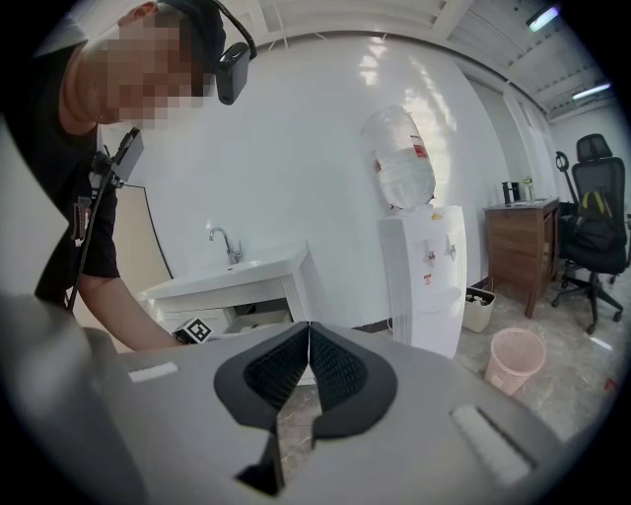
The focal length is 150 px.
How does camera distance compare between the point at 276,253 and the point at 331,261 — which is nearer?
the point at 276,253

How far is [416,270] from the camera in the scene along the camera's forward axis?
1.681 feet

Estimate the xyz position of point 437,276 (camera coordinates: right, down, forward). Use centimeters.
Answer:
(52.1, 11.6, 50.2)

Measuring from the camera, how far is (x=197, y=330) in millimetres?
284

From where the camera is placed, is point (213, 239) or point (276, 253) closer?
point (276, 253)

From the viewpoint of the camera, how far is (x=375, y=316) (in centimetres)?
100.8

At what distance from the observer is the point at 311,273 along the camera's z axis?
996 mm

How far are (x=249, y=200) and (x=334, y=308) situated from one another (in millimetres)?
965

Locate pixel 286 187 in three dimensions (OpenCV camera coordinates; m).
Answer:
(-0.163, -0.401, 0.935)

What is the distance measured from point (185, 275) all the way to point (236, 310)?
832 millimetres

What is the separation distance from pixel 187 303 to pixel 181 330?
429mm

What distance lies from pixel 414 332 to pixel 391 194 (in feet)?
2.088

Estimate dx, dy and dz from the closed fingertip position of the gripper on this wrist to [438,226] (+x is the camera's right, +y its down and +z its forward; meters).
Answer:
(0.499, -0.139, 0.364)

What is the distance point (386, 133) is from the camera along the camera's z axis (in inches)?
19.81

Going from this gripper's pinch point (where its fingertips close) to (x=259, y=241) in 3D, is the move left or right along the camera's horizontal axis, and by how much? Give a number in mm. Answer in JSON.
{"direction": "left", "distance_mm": 346}

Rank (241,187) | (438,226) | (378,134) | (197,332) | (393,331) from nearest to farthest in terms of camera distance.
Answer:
(197,332)
(438,226)
(378,134)
(393,331)
(241,187)

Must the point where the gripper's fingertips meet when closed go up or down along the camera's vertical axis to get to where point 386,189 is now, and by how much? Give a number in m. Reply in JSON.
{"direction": "up", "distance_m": 0.319}

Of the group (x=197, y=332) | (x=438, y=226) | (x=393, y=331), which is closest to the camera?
(x=197, y=332)

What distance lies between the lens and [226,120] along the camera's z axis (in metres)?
0.886

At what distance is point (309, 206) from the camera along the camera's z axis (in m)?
0.942

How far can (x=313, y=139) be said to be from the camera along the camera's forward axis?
878 millimetres

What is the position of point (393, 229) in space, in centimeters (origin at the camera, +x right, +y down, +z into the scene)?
(35.7, -8.3, 59.1)

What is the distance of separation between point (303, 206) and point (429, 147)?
3.494 feet

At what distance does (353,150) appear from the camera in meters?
0.870

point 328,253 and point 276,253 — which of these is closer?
point 276,253

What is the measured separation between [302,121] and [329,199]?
24.08 inches

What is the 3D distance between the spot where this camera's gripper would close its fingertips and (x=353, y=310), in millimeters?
1036
